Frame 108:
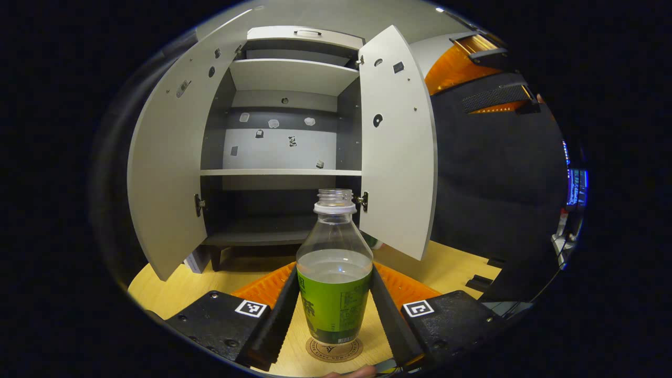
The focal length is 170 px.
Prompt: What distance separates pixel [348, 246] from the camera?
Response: about 0.113 m

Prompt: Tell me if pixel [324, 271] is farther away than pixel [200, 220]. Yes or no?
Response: no

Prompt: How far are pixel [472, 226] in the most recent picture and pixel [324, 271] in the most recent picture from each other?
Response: about 1.310 m

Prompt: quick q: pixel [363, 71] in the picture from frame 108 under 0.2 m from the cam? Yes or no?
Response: no

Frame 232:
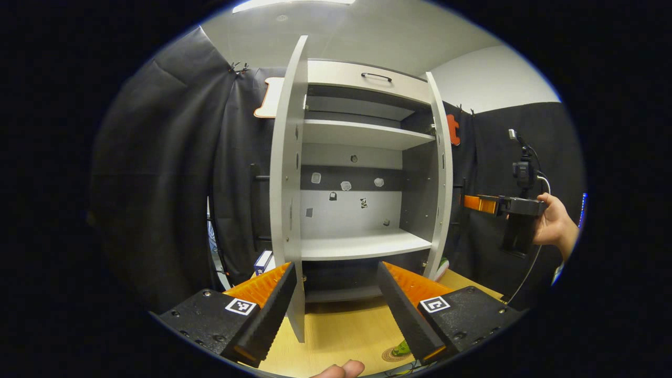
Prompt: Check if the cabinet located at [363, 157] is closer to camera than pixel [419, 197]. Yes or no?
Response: no

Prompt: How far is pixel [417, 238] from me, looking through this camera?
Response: about 0.599 m

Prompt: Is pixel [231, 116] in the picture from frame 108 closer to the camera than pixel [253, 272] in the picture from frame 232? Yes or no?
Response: yes

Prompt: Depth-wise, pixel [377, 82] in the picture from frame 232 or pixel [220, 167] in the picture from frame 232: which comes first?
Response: pixel [377, 82] in the picture from frame 232

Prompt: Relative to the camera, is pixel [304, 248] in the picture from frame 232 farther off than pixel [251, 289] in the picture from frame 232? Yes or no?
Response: yes

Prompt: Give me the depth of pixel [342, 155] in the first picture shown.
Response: about 0.658 m

